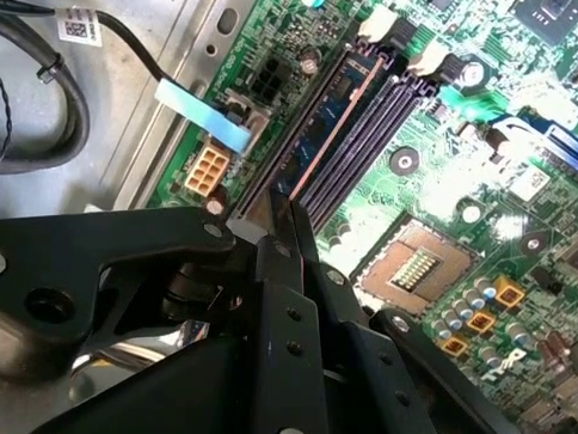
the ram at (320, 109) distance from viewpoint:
17.5 cm
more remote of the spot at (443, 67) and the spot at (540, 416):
the spot at (540, 416)
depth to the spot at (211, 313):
11.1 cm
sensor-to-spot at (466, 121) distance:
18.6 cm
